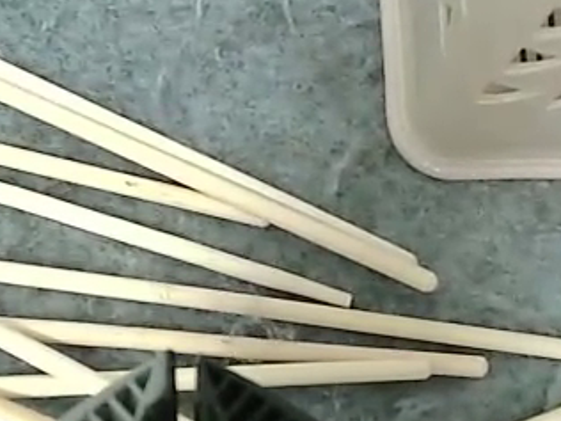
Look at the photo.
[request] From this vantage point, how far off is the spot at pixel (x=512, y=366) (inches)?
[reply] 8.3 in
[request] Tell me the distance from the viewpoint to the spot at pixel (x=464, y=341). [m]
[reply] 0.211 m
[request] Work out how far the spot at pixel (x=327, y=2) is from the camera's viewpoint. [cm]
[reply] 24.5 cm
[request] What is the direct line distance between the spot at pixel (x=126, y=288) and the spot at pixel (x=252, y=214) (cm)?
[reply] 3.9 cm
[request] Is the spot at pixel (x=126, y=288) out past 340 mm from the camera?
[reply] no
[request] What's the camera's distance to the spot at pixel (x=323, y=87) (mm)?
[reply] 236 mm
